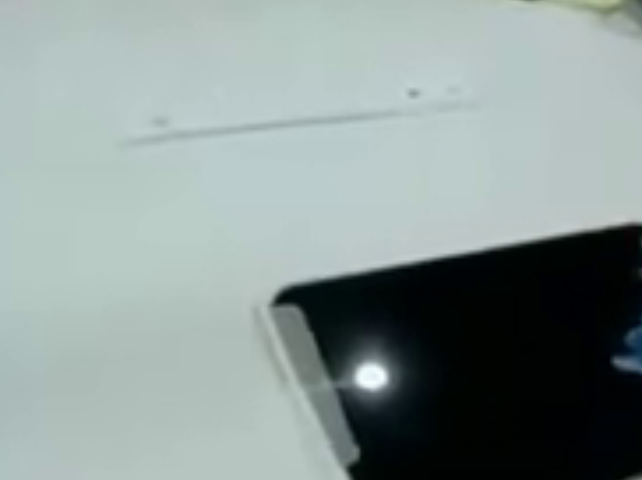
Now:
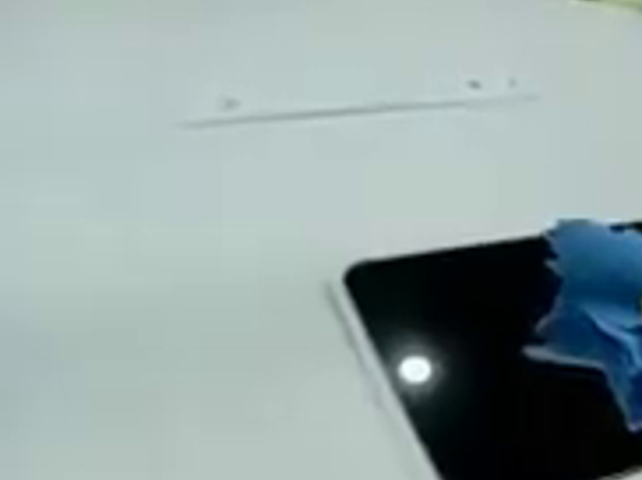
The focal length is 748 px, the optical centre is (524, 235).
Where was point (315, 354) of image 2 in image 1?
[250, 379]
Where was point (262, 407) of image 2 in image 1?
[204, 438]
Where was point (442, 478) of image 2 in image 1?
out of view
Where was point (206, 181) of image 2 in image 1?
[145, 201]
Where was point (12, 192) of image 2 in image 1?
out of view
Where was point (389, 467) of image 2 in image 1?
out of view
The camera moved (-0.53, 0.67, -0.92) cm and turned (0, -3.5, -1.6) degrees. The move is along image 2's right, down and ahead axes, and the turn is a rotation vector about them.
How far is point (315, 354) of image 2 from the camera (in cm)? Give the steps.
Match in image 1: (250, 379)
Lens distortion: too large to triangulate
Estimated depth ≈ 30.5 cm
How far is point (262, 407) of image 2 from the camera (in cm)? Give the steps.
Match in image 1: (204, 438)
Lens distortion: too large to triangulate
Estimated depth ≈ 27.4 cm
